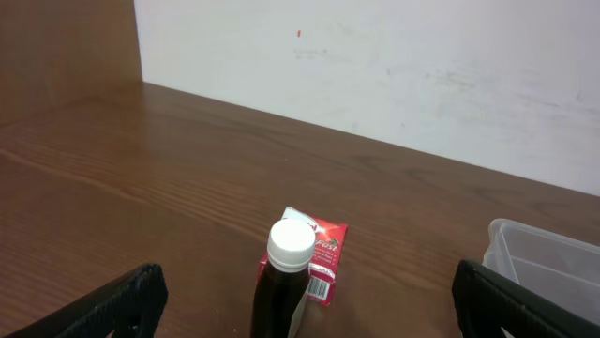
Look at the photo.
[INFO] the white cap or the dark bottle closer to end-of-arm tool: white cap
